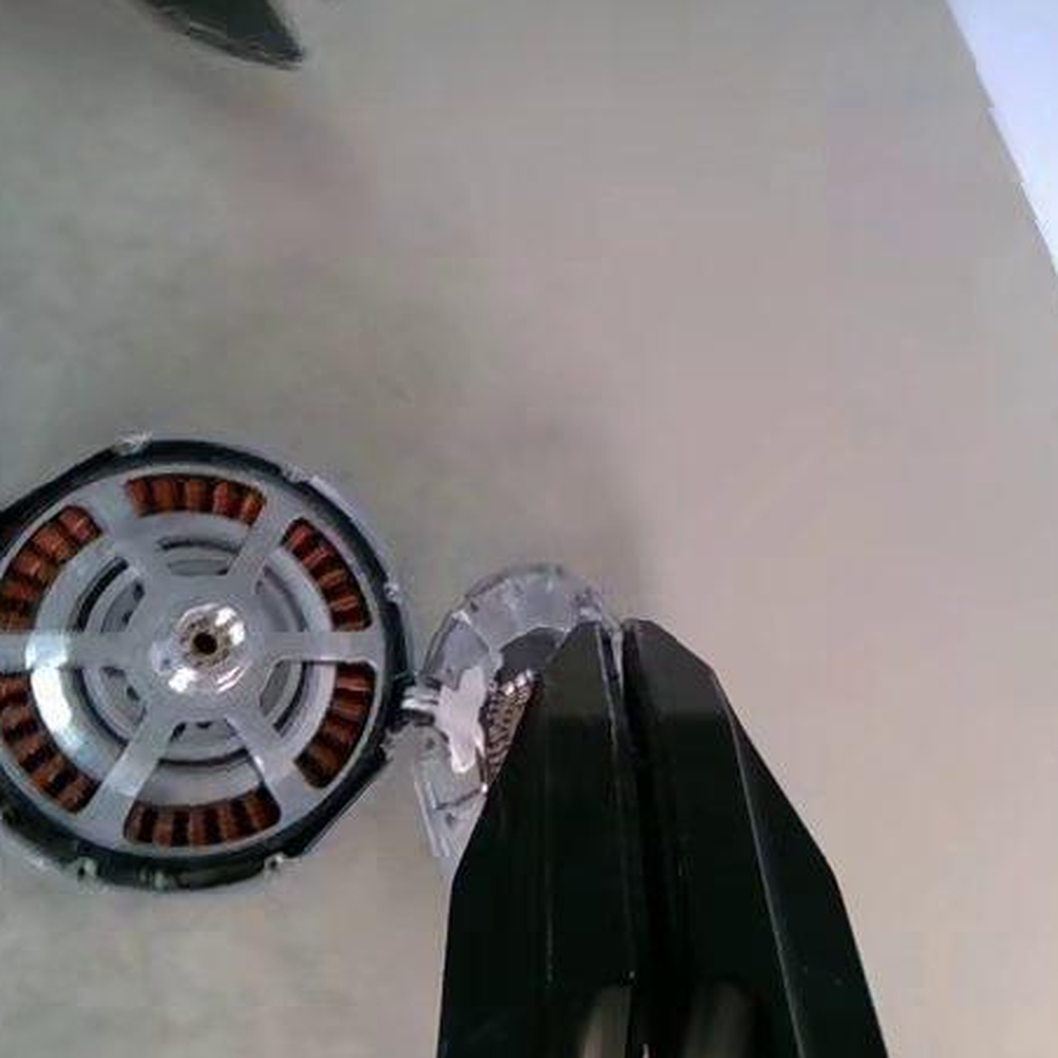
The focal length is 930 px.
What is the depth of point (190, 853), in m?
0.162
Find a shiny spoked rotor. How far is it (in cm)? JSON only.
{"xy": [169, 642], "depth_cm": 16.7}
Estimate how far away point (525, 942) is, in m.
0.062
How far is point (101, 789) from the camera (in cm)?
15.7
